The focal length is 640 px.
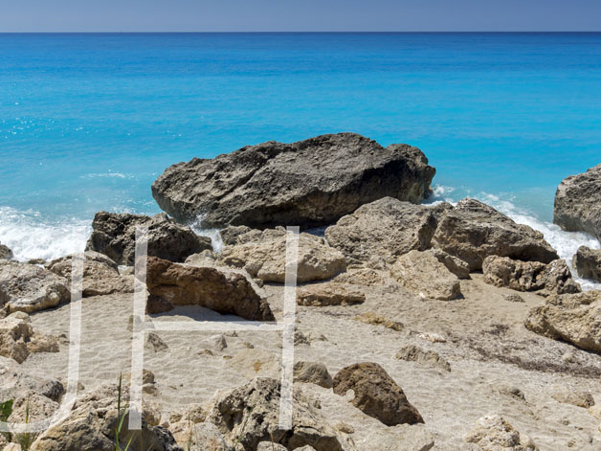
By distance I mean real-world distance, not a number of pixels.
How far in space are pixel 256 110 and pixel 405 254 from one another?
26049 mm

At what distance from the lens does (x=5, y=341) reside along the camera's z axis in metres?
6.54

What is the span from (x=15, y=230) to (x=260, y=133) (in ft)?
53.1

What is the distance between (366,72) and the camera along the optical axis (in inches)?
2315

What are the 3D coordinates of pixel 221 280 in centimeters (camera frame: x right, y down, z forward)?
(-98, 68, 797)

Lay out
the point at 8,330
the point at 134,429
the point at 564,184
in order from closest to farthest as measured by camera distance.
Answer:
the point at 134,429 → the point at 8,330 → the point at 564,184

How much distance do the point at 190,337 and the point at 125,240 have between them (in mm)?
5108

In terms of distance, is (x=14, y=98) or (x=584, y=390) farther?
(x=14, y=98)

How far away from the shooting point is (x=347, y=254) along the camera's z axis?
11450 mm

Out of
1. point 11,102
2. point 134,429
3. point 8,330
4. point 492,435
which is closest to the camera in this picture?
point 134,429

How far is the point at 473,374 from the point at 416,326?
1684mm

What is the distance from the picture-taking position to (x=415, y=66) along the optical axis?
215 feet

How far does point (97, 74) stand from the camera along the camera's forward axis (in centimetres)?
5663

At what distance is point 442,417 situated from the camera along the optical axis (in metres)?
5.72

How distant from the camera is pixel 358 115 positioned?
114 feet

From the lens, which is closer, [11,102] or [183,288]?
[183,288]

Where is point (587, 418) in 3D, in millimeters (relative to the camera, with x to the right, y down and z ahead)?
(2674, 1802, 5985)

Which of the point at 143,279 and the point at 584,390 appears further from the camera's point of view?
the point at 143,279

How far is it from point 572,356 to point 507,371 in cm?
101

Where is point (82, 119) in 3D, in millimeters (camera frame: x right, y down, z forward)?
(-10978, -5361, 32068)

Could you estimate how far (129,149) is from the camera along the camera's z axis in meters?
25.1

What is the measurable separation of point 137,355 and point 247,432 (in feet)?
7.91

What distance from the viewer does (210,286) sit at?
26.2 feet
